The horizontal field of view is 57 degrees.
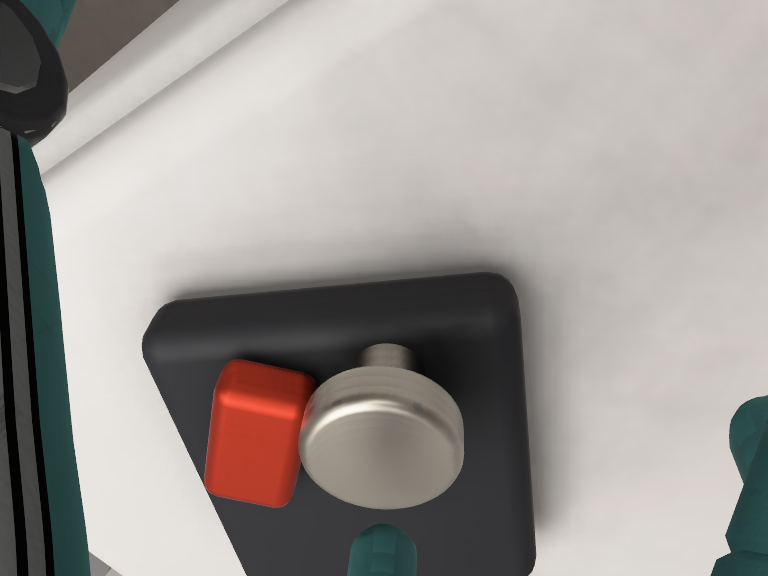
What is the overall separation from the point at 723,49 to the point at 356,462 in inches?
6.04

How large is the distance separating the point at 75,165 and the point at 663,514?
277 mm

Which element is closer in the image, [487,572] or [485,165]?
[485,165]

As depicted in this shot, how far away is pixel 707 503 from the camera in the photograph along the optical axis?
0.305m

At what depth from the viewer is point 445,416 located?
19.5cm

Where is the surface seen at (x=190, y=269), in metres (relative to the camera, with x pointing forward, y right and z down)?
(0.251, -0.069, -0.007)

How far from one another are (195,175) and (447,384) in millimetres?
107

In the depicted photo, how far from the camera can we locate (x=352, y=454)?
0.201 meters

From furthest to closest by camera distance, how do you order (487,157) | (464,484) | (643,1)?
(464,484) → (487,157) → (643,1)

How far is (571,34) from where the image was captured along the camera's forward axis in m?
0.195

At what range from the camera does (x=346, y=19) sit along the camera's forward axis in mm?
199

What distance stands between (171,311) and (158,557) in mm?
177

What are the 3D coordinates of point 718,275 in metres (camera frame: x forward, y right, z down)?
(0.237, 0.112, -0.004)

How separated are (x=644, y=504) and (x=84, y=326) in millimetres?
244

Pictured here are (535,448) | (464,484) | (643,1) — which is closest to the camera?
(643,1)

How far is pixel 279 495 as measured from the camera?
0.244m

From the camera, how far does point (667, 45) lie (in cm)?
19.5

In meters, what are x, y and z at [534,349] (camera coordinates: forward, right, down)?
(0.261, 0.056, 0.023)

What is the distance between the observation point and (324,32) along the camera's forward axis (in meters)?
0.202

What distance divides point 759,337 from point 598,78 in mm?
116

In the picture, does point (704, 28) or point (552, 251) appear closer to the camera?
point (704, 28)

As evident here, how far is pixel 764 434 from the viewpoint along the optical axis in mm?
51

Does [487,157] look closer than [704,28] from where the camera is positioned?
No
